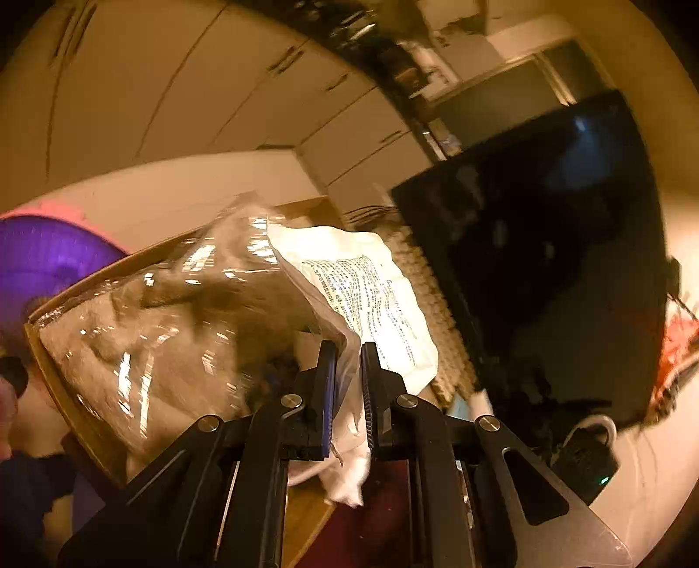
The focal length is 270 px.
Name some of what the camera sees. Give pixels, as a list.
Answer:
- white printed pouch [371,297]

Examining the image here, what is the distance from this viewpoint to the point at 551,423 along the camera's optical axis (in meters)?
0.406

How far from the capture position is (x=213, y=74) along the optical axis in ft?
1.804

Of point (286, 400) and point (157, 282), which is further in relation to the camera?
point (157, 282)

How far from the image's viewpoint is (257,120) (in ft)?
3.272

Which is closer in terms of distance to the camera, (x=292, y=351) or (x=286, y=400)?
(x=286, y=400)

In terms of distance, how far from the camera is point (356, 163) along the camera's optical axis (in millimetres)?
1439

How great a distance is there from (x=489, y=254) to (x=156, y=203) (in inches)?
41.46

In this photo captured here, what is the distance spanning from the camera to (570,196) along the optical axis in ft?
0.832

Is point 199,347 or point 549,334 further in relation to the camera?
point 549,334

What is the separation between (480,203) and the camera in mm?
312

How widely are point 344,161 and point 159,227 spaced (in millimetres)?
1078

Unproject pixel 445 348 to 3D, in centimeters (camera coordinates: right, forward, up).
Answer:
(15.6, 39.5, -9.8)

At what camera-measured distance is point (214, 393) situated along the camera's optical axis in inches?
4.26

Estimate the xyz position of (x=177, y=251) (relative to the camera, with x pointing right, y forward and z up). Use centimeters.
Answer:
(-9.5, 12.8, 2.0)

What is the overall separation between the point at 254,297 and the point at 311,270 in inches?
1.71

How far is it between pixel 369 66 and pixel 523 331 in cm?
127.9

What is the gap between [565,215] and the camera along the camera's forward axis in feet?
0.870
